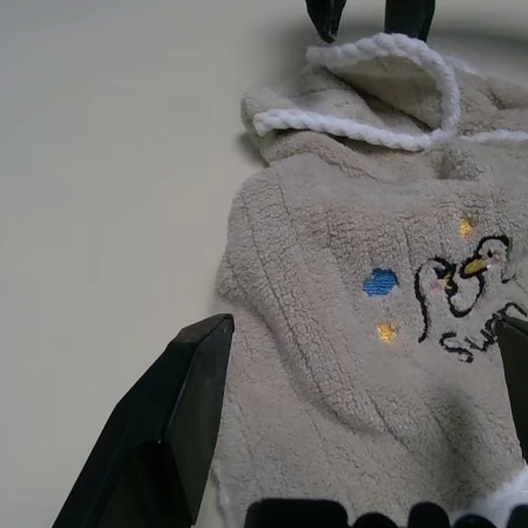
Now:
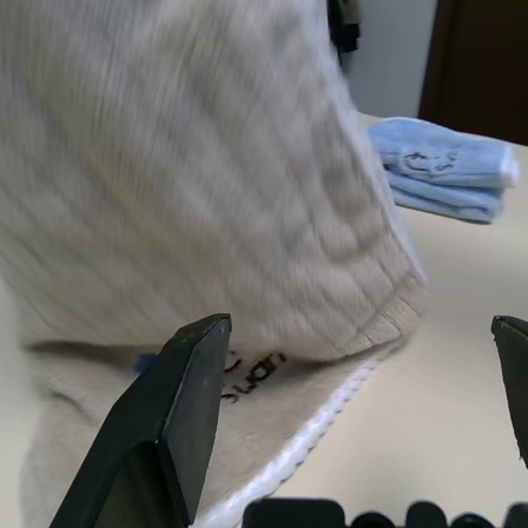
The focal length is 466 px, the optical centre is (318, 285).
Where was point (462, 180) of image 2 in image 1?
out of view
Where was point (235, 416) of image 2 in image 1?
[160, 124]
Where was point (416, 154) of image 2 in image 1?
out of view
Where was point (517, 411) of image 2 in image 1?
on the gripper
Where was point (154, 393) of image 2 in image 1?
on the gripper
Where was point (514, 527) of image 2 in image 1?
on the gripper
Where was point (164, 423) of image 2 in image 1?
on the gripper
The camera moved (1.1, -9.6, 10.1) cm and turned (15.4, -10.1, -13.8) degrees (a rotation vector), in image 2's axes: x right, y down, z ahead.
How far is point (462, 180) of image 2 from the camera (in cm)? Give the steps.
In image 1: out of view, so can't triangulate
Depth by eye ≈ 41.1 cm
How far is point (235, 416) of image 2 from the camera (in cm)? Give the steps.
In image 1: (160, 124)
Lens distortion: small
Corrected for the turn = (160, 124) rotated by (-15.4, 10.1, 13.8) degrees = (278, 237)
Disparity in y = 237 - 416 = -179 px
Pixels from centre = 237 - 285 = -48 px
Depth = (focal length × move down - pixels from centre × move ahead) / disparity = (466 × (-9.6) - (-48) × 10.1) / (-179) = (-4473.6 - (-484.8)) / (-179) = -3988.8 / (-179) = 22.3 cm
